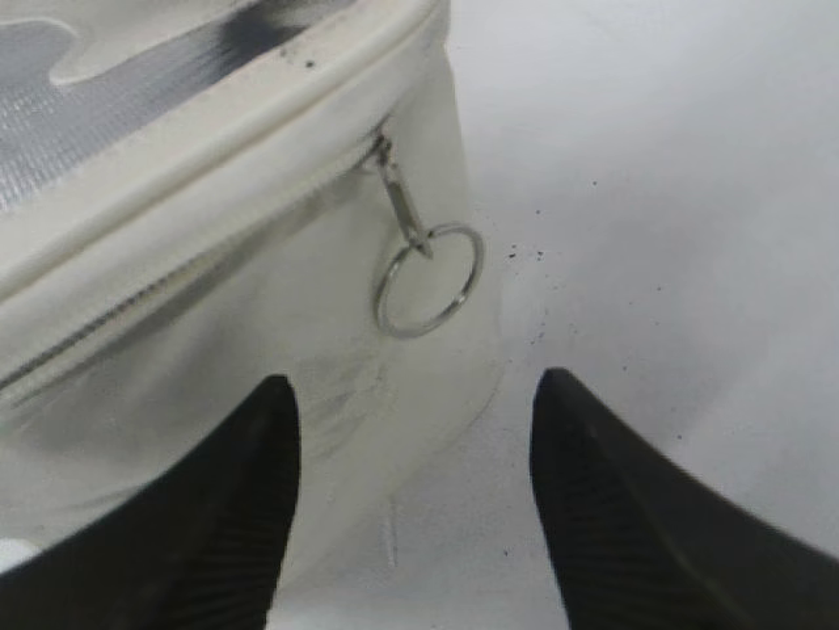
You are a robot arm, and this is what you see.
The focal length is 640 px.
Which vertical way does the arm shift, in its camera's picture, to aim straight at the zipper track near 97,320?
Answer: Up.
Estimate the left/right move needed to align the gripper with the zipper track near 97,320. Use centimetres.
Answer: 5.6 centimeters left.
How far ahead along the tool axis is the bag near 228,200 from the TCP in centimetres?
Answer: About 0.6 centimeters.
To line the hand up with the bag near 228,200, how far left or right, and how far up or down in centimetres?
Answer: 3.1 centimeters left and 4.2 centimeters up.
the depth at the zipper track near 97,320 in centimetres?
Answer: About 11.5 centimeters.
